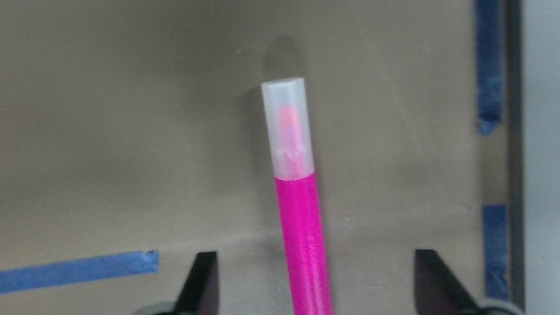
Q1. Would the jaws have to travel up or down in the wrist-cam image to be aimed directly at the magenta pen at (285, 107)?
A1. up

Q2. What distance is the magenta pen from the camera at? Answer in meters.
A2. roughly 0.155m

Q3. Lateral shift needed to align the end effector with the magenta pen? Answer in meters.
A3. left 0.011m

